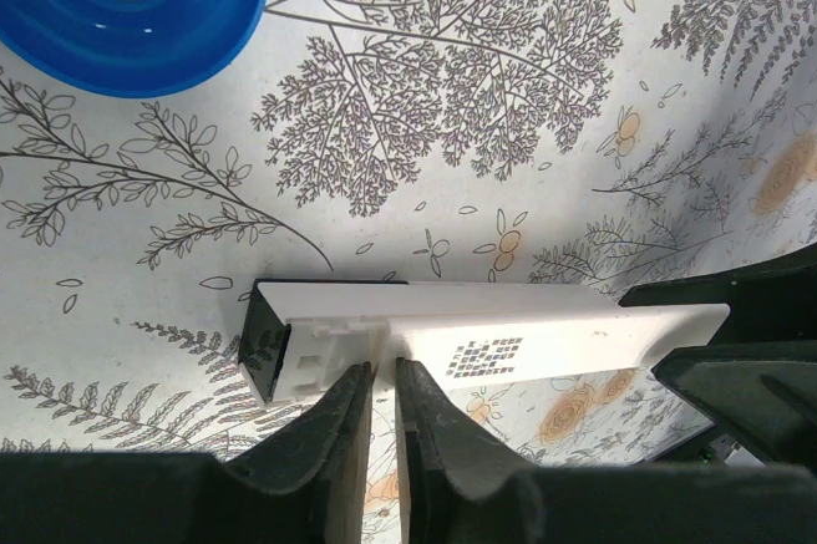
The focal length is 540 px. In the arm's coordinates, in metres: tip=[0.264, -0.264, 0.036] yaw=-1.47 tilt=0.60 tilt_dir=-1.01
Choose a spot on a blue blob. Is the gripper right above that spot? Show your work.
Blue blob: at (130, 49)
Spot straight below the gripper: (378, 369)
Error right in the image ~ -0.042 m
Error up in the image ~ 0.085 m
Image right, in the arm's axes = (cos(yaw), sin(yaw)) = (cos(-1.47), sin(-1.47)) = (0.101, -0.995)
Image up, in the arm's axes = (-sin(yaw), cos(yaw)) = (0.995, 0.101)
Move = error right * image right + error up * image up = -0.042 * (0.101, -0.995) + 0.085 * (0.995, 0.101) = (0.080, 0.050) m
Goal = tip + move = (0.264, -0.264) + (0.080, 0.050) = (0.344, -0.214) m
Length of the move = sqrt(0.080**2 + 0.050**2) = 0.094 m
Lined up (within 0.02 m)? 0.094 >= 0.02, so no
